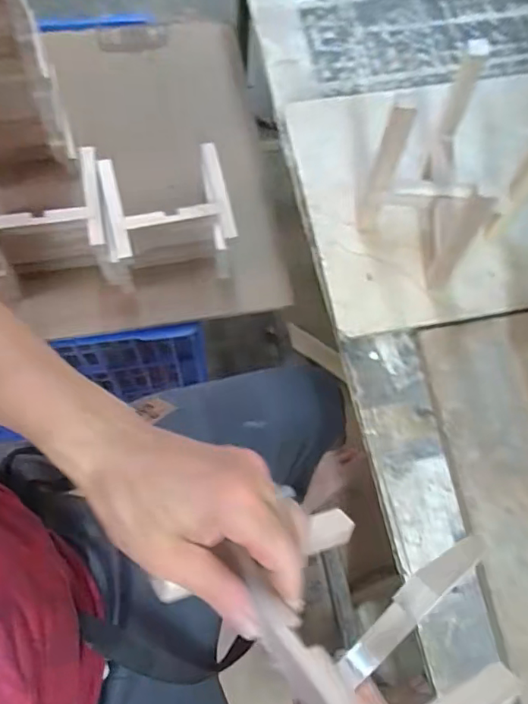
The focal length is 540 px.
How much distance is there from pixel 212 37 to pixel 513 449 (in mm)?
820

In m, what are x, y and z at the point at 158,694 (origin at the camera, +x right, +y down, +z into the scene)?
(-0.092, 0.300, 0.431)

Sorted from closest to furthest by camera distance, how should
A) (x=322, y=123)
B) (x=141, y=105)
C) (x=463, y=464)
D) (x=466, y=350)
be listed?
(x=463, y=464) < (x=466, y=350) < (x=322, y=123) < (x=141, y=105)

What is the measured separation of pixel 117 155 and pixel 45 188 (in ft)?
0.735

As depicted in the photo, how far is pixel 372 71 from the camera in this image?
2.318ft

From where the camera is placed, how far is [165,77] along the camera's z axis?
986 millimetres

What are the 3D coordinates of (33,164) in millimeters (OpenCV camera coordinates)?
(-353, -278, 874)

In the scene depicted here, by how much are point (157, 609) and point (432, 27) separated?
2.446ft

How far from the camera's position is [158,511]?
0.875ft

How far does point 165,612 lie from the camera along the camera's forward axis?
1.517 ft

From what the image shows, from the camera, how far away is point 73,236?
74.4 centimetres

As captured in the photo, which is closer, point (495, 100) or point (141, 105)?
point (495, 100)

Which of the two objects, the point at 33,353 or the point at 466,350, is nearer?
the point at 33,353

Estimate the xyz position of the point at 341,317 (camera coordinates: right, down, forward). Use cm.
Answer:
(8.0, -3.2, 57.0)

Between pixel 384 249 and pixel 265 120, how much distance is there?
1.008 metres

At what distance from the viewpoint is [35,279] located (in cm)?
79.6

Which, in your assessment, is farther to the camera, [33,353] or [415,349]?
[415,349]

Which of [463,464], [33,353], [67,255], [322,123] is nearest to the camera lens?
[33,353]

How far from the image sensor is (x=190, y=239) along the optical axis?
2.558 feet

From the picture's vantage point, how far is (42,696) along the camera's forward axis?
294mm

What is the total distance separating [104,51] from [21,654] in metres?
0.956

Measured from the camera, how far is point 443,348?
0.562 metres

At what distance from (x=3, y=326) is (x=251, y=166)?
0.872 meters
